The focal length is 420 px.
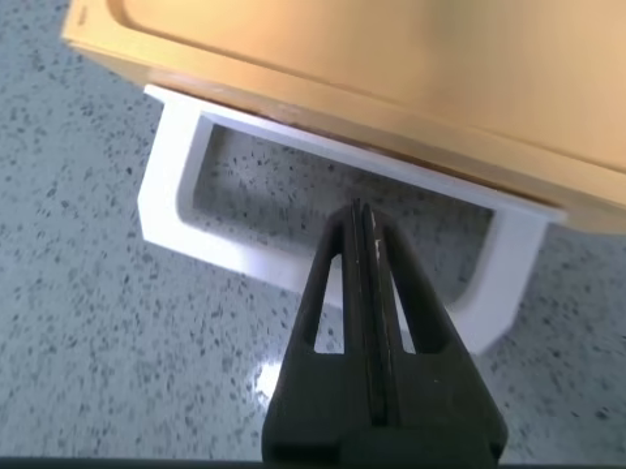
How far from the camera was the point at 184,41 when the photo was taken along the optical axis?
0.126 meters

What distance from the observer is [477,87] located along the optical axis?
11.4 cm

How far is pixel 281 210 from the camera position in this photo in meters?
0.200

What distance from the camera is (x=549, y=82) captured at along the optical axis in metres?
0.112

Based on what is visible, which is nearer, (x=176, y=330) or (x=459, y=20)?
(x=459, y=20)

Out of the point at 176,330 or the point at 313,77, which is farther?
the point at 176,330

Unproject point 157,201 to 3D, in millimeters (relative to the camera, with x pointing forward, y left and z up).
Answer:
(165, 60, 13)

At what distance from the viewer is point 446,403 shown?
0.070 metres

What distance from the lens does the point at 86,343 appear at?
215 mm

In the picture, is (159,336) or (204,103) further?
(159,336)

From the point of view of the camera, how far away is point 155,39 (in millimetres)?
126

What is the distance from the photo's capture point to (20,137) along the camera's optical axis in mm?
219

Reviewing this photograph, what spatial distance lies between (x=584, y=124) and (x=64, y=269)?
0.229 m

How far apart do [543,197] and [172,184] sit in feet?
0.426

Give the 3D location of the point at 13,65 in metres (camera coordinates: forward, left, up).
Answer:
(0.220, 0.152, 0.086)

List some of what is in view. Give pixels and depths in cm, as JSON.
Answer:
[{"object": "drawer", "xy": [436, 65], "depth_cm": 11.6}, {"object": "handle", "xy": [206, 241], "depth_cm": 16.3}]

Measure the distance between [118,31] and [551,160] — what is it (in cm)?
12.9

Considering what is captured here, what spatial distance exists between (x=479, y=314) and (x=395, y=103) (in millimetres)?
80
